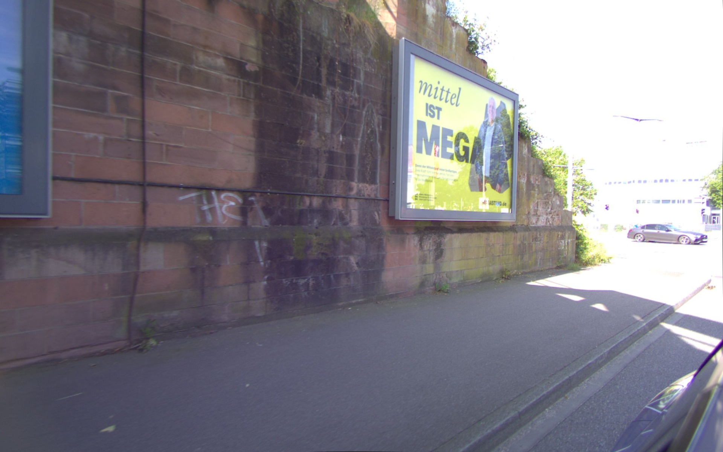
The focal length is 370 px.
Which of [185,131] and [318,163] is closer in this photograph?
[185,131]

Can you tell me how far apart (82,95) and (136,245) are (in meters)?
1.45

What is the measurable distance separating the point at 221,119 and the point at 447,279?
4.92 meters

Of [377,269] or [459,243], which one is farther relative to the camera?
[459,243]

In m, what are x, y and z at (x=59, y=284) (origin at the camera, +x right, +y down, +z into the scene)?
(-2.70, 0.55, 3.40)

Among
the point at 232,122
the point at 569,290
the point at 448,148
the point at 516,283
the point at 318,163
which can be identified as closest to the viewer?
the point at 232,122

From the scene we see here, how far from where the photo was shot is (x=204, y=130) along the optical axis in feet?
14.0

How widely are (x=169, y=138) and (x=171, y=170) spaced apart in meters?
0.33

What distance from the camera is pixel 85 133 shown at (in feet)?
11.7

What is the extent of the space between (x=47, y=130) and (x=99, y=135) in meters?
0.52

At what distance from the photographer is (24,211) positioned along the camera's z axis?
9.96 feet

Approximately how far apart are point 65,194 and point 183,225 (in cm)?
109

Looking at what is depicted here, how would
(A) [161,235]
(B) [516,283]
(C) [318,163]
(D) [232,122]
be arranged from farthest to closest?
(B) [516,283] > (C) [318,163] > (D) [232,122] > (A) [161,235]

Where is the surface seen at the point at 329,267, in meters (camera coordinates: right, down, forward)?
(-0.40, 0.65, 5.43)

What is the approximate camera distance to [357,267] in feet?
18.9

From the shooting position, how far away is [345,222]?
18.7ft

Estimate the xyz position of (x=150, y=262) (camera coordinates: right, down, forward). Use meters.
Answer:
(-2.15, 0.41, 3.89)

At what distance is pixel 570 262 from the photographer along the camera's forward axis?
36.3 ft

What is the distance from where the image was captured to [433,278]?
6981 mm

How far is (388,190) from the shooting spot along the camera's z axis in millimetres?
6278

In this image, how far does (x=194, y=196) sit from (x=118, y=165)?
79 cm

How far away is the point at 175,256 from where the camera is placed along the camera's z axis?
4049 millimetres

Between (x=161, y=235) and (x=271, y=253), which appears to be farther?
(x=271, y=253)
